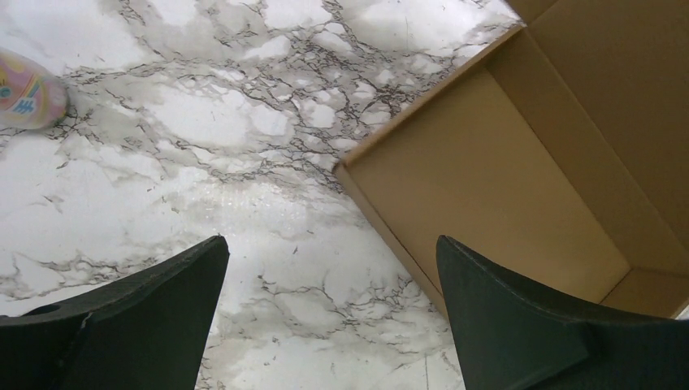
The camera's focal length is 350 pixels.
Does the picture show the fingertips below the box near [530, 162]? Yes.
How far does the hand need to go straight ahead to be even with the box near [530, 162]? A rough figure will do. Approximately 155 millimeters.
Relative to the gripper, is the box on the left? No.
